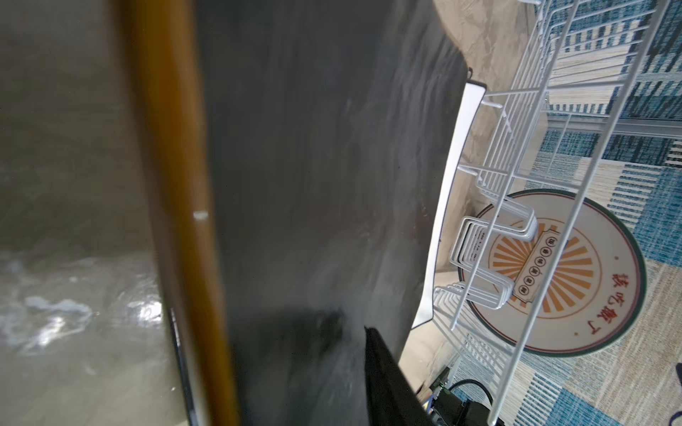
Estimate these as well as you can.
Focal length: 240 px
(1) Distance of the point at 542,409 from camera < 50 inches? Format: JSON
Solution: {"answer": true}
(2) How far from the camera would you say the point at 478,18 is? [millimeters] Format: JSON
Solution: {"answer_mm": 229}
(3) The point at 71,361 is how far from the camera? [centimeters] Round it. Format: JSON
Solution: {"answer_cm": 9}
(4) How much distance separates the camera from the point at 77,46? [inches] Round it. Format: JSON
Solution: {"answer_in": 3}
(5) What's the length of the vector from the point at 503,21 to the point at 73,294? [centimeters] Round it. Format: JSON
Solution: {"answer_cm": 41}
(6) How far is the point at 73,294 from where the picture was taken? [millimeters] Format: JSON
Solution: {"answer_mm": 85}
